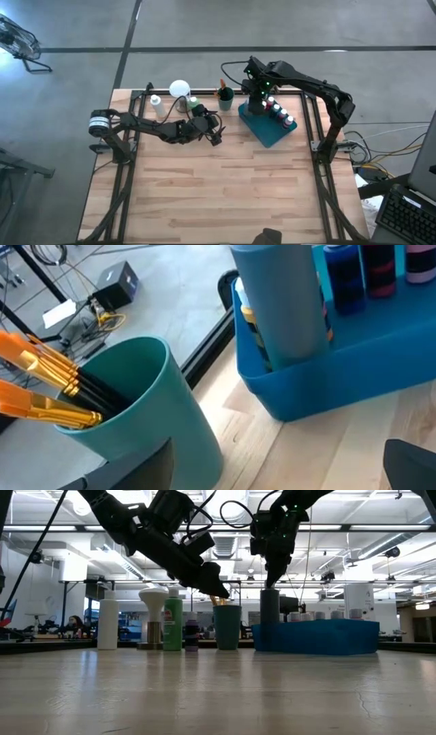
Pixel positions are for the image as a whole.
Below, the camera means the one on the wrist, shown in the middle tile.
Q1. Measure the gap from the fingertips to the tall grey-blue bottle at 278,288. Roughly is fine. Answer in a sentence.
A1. The Euclidean distance from the gripper fingertips to the tall grey-blue bottle at 278,288 is 13 cm.

